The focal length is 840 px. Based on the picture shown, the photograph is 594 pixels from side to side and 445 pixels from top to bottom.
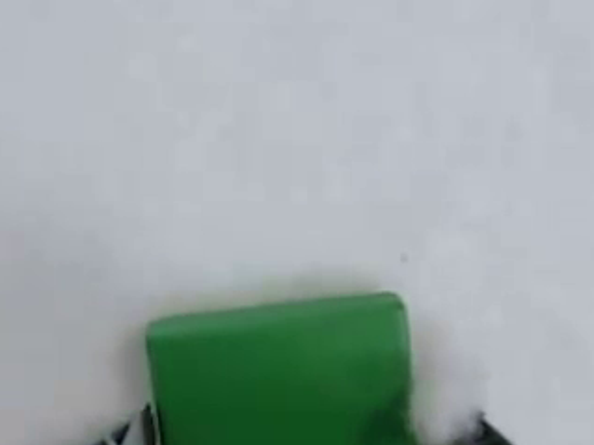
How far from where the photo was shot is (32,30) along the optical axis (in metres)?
0.113

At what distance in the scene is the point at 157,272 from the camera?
118 mm

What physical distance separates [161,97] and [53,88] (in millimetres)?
15

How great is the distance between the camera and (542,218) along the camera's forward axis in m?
0.120

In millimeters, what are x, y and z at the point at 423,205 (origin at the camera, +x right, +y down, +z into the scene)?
(17, -2, 119)

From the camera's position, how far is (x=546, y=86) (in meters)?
0.117

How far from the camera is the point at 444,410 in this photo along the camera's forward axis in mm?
123

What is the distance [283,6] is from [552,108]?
0.038 metres

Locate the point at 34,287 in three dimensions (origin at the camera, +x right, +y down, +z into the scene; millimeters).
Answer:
(-38, 9, 118)

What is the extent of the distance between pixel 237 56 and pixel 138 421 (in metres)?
0.052

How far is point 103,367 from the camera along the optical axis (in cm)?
12.0

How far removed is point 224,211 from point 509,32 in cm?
4.4

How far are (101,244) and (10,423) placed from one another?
0.102 feet

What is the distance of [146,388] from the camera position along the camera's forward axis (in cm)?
12.1

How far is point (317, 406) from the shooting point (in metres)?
0.113

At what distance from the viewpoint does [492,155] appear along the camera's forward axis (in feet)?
0.388

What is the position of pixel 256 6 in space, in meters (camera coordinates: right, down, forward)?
(-0.006, -0.028, 0.114)

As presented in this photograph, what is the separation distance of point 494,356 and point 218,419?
40 mm
